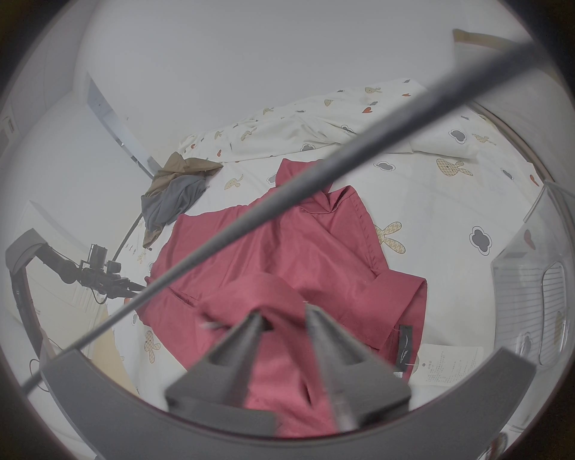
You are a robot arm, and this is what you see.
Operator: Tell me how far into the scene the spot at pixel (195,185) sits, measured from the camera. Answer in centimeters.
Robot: 54.7 centimeters
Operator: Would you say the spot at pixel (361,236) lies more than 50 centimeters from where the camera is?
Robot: no
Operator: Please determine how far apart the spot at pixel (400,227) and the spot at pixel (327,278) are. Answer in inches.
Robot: 5.6 inches
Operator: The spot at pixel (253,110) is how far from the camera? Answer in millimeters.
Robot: 845 millimeters
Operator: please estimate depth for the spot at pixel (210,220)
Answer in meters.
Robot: 0.398 meters
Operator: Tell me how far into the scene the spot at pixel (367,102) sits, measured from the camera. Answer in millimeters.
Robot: 453 millimeters
